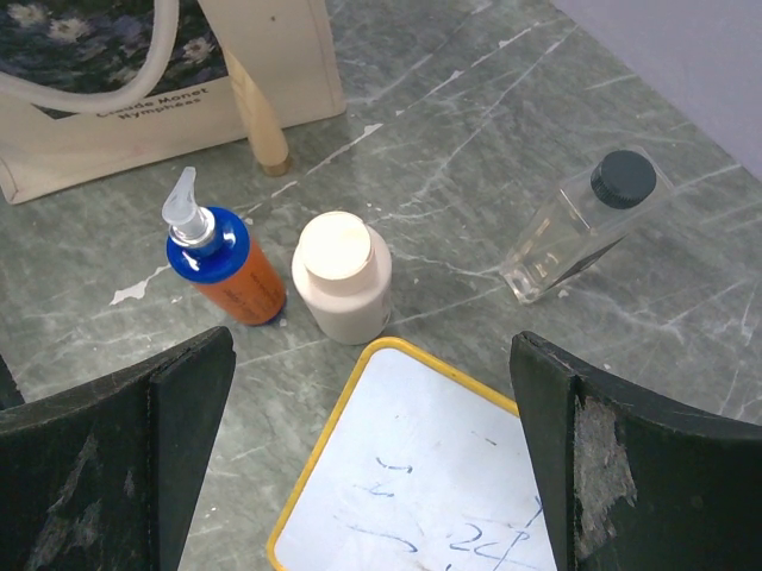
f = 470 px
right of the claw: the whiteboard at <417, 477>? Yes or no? Yes.
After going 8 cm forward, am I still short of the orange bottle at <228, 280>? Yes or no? Yes.
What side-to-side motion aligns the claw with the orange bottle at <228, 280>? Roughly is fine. Left 11 cm.
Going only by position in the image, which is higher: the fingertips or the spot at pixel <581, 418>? The fingertips.
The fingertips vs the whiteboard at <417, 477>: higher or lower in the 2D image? Higher.
